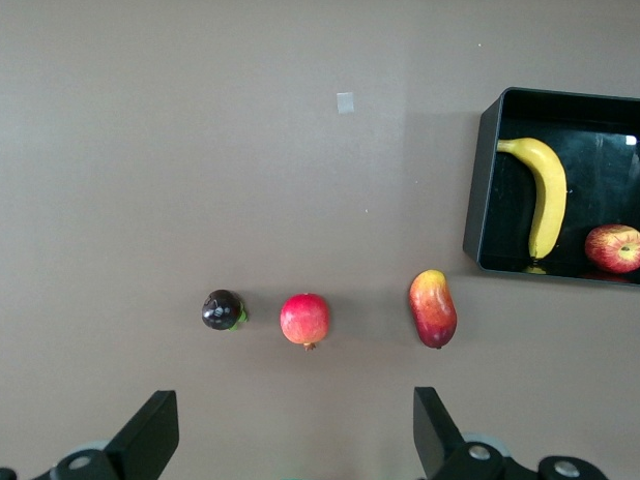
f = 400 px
- Can you measure the box near (477, 184) to point (312, 363)?
- 0.39 m
- Depth of point (128, 310) from the viewer?
- 0.67 m
- What's the 3D distance point (410, 119) to point (310, 159)?
- 0.16 m
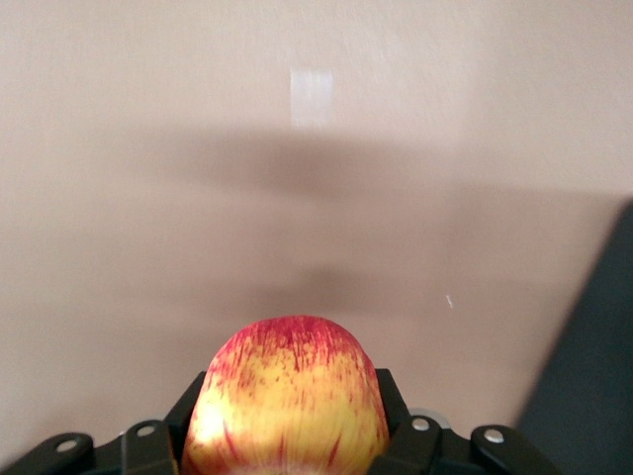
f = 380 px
- Can you measure the apple near (288, 396) to point (513, 433)?
- 0.06 m
- Depth of point (461, 285) from the viewer?
- 0.26 m
- What's the 3D distance point (379, 147) to point (353, 407)?
- 0.16 m
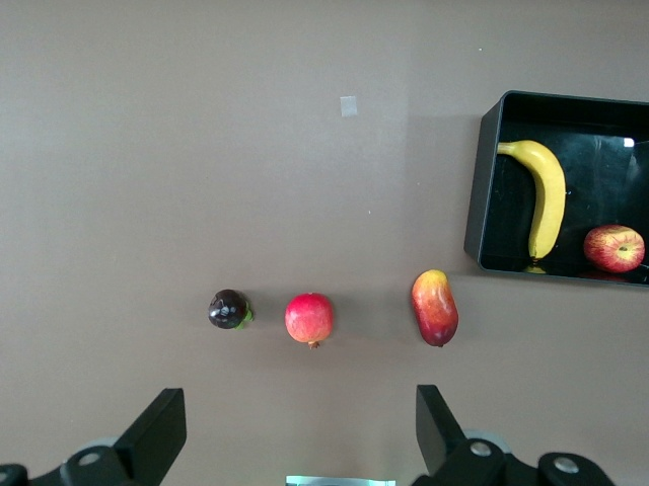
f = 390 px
- Can you measure point (394, 434) to point (202, 190)?
- 0.53 m
- Depth of point (309, 200) from the viewer?
- 0.63 m
- What's the 3D distance point (309, 200) to the box near (475, 192)?
- 0.26 m
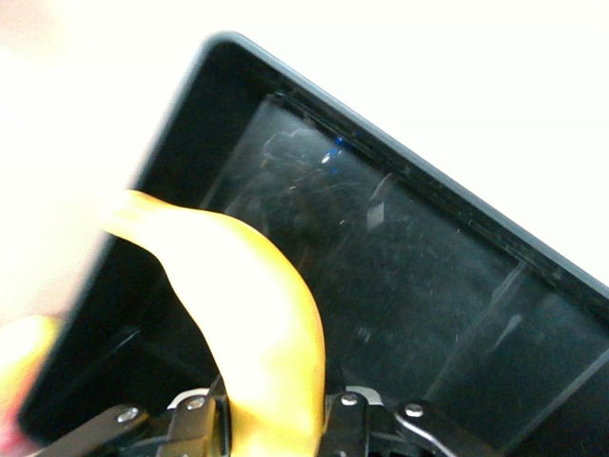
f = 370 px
- Can you measure point (322, 109) to the yellow banana near (258, 315)?
- 0.12 m
- Depth of the box near (409, 287) from the viewer?
- 0.26 m
- What's the 3D distance the box near (409, 287) to point (368, 358)?
- 0.06 m
